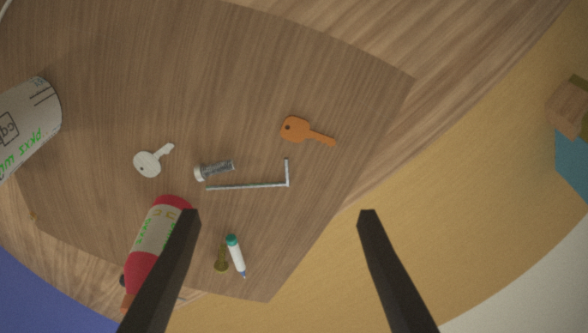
Determine whether the spot at pixel x=381, y=174 is positioned at a distance of less than 0.1 m from the camera. (Y/N) -> N
Need depth of the bottle at x=150, y=243 from the camera. No need to be exact. -> 0.17 m
If I'm looking through this camera, how far away is the spot at pixel x=411, y=0? No need to be exact. -> 0.14 m
In terms of distance from the camera, does the hex key at x=257, y=184 exceed the marker at x=236, y=253? (Y/N) -> N
